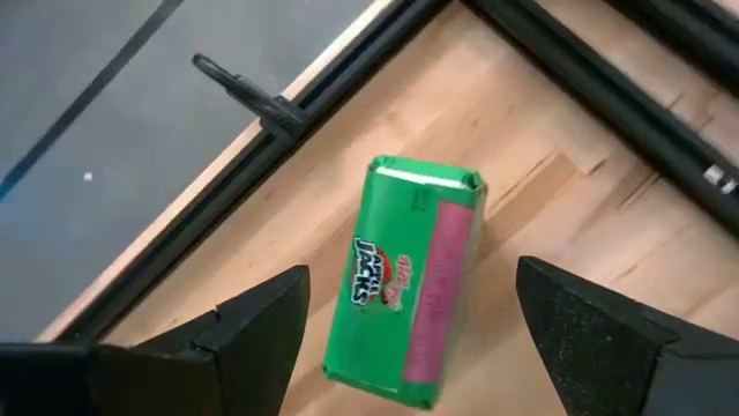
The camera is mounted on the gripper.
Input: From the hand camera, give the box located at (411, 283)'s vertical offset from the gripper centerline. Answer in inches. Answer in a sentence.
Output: You need 0.5 inches down.
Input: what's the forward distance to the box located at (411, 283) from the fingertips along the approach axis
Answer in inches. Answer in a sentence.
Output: That'd be 0.6 inches.
